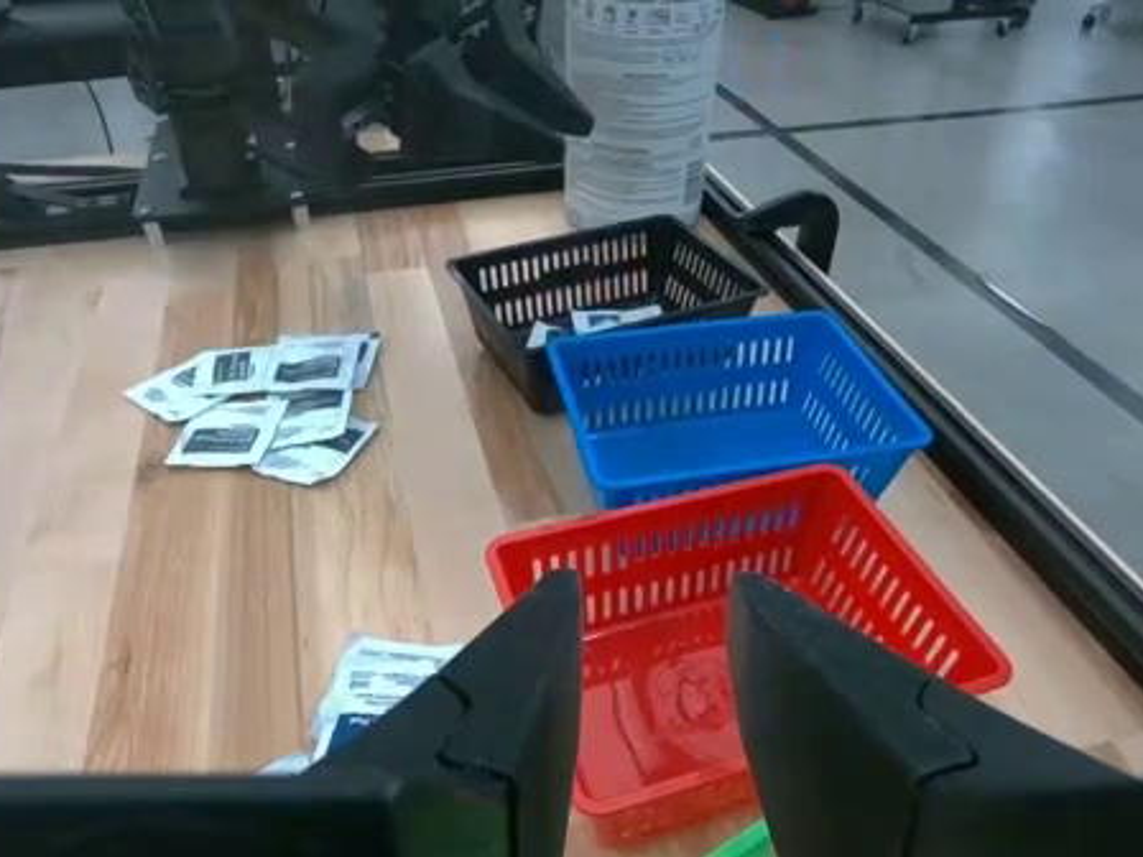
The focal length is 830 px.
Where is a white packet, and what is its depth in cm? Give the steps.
Pixel: (228, 434)
Endpoints: (182, 433), (274, 433)
Size in the image = 274 - 182 = 92 px
Real size ≈ 5.0 cm
Distance from the camera = focal length · real size / size in the image = 830 · 5.0 / 92 = 45.1 cm
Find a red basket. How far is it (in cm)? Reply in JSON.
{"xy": [794, 526], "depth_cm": 34.9}
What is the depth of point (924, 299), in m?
2.174
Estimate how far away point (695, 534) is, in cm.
33.4
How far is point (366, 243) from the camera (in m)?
0.614
